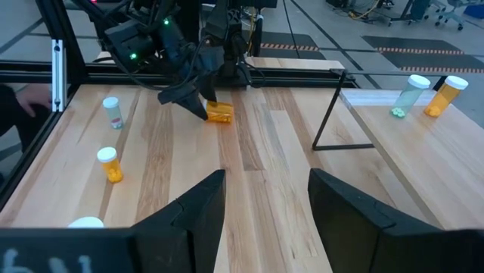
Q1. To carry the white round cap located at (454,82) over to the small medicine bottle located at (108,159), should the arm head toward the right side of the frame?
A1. no

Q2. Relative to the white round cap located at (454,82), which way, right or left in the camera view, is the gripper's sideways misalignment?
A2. left

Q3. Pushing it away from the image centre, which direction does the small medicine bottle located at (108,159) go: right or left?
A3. left

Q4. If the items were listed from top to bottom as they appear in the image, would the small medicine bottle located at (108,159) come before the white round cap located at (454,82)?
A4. no

